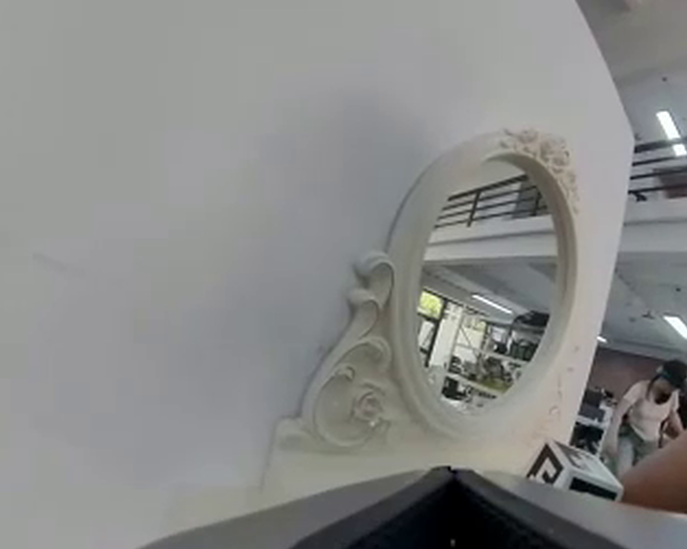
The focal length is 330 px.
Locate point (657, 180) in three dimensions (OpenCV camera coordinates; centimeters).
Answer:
(294.5, -104.3, 225.1)

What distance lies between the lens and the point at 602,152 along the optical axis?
0.79 metres

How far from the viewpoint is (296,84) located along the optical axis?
511mm

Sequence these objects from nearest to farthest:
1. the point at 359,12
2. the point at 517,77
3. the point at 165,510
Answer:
the point at 165,510 < the point at 359,12 < the point at 517,77

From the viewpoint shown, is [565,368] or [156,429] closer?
[156,429]

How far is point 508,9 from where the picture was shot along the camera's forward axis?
2.115 ft

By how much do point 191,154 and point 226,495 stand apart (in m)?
0.52

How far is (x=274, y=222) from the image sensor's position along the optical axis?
512 millimetres

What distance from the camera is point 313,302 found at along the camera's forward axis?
53.3cm

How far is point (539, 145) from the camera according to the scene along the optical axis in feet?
2.02

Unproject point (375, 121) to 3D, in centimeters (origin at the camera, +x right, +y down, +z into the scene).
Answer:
(4.4, -26.3, 55.3)

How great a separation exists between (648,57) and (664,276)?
107.66 inches

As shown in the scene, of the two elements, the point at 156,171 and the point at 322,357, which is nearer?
the point at 156,171

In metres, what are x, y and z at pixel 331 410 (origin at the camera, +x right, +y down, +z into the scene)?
(-0.026, 0.209, 0.502)

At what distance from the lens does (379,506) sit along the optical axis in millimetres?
76

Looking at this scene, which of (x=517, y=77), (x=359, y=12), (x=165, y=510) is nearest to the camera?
(x=165, y=510)

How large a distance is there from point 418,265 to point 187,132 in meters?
0.40

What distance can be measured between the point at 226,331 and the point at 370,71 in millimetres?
484

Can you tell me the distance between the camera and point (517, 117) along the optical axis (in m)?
0.66

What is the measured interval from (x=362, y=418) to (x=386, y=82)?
1.899ft

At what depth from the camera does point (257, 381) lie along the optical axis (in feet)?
1.67

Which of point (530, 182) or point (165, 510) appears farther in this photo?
point (530, 182)
